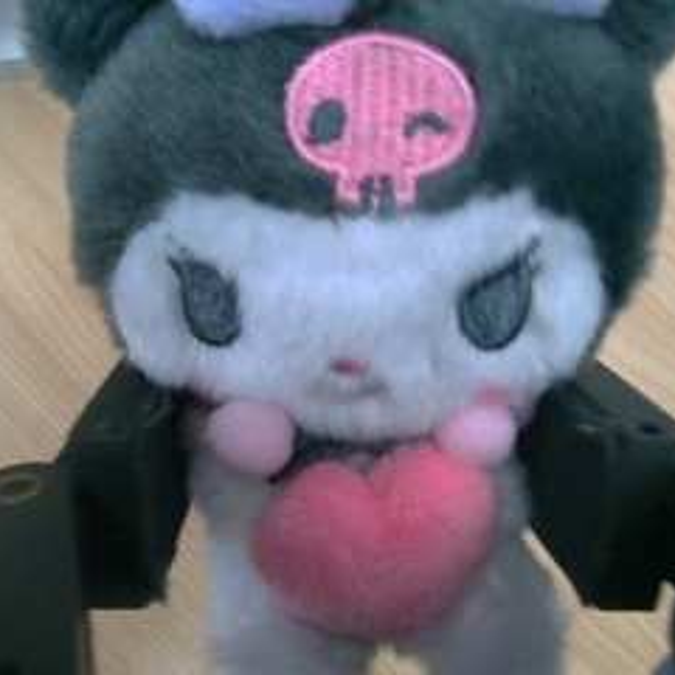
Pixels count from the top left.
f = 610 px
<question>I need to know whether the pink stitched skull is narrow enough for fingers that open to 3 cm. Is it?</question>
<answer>Yes.</answer>
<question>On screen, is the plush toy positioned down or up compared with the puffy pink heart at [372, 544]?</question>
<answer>Up.</answer>
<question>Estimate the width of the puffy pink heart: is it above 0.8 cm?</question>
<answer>Yes.</answer>
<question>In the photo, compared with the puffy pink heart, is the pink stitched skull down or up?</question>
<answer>Up.</answer>
